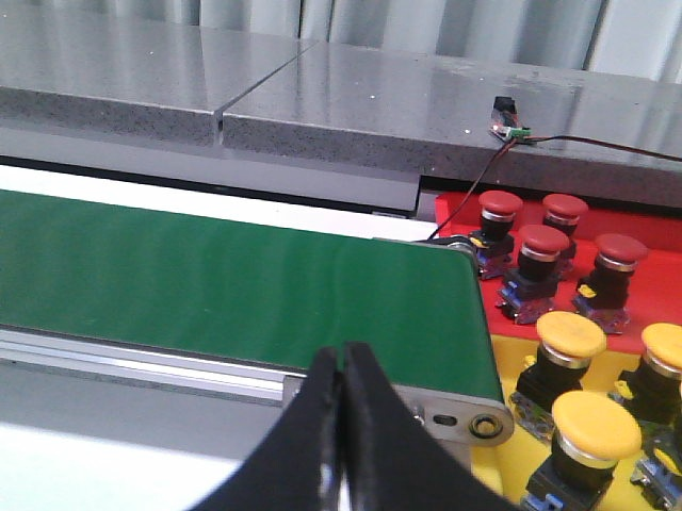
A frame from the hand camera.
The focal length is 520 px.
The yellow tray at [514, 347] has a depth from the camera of 36 cm.
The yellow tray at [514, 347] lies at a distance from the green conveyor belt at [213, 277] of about 21 cm.
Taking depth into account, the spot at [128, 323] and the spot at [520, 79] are 83 cm apart.
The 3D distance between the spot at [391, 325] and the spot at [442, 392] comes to 6 cm.
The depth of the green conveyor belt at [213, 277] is 33 cm.
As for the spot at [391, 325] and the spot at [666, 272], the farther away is the spot at [666, 272].
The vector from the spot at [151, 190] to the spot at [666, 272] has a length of 56 cm.
